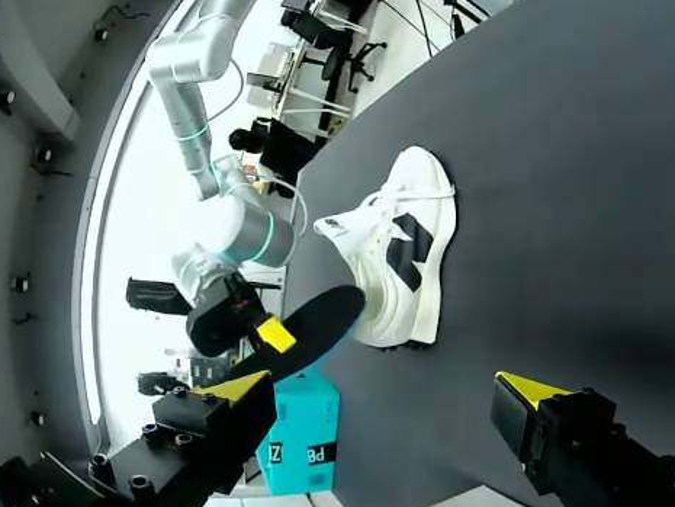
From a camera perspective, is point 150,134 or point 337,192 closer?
point 337,192

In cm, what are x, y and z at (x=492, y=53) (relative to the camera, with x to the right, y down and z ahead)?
(21.8, -30.6, 34.4)

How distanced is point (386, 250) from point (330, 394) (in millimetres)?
400

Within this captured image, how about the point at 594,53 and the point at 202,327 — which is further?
the point at 202,327

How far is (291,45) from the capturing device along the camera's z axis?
3.53 m

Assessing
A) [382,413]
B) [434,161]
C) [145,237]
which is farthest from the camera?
[145,237]

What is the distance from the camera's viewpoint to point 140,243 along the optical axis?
291.9 centimetres

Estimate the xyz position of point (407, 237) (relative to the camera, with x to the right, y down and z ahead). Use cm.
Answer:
(8.7, -2.0, 38.0)

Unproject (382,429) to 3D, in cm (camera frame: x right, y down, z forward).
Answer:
(6.8, 30.1, 46.0)

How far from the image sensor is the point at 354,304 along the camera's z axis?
346 millimetres

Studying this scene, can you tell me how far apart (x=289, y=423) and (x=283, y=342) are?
367 mm

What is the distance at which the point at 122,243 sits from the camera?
111.87 inches

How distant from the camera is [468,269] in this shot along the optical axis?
1.158ft

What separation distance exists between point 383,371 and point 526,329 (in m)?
0.28

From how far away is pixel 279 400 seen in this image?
22.37 inches

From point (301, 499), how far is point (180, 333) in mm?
2326

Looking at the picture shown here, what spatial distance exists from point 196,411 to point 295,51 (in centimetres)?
419.1

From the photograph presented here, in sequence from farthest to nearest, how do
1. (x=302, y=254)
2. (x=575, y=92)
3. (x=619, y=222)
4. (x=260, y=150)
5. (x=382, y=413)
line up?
(x=260, y=150)
(x=302, y=254)
(x=382, y=413)
(x=575, y=92)
(x=619, y=222)

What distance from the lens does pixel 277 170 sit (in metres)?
2.57

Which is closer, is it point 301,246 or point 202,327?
point 202,327

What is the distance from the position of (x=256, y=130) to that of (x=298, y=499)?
3821 millimetres

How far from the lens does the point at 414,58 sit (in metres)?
2.05

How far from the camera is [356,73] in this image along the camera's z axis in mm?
3181
